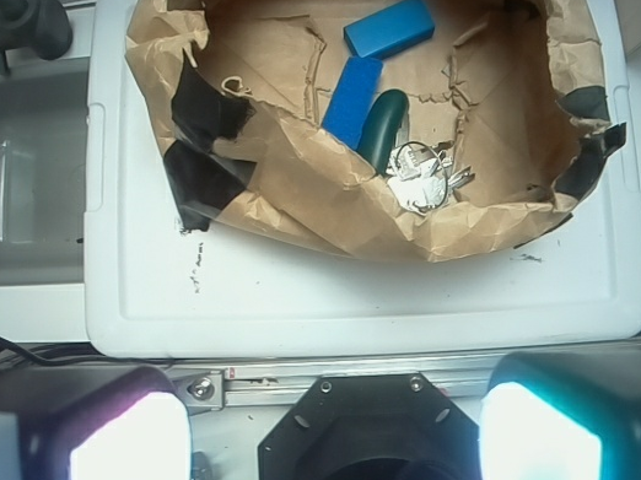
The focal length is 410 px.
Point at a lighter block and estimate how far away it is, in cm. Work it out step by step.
Location: (391, 27)
Edges: (350, 49), (430, 13)
Apparent size = √((430 - 350)² + (49 - 13)²) = 88 px
Physical size ≈ 6.6 cm
Depth = focal length × physical size / apparent size = 410 × 6.6 / 88 = 30.8 cm
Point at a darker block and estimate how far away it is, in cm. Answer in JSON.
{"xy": [353, 100], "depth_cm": 28.1}
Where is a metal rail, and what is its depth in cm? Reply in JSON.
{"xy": [442, 370], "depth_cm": 28.3}
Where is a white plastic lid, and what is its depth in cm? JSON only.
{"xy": [355, 297], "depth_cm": 28.3}
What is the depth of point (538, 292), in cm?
28.5
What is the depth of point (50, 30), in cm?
29.2
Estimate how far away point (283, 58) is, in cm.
29.9
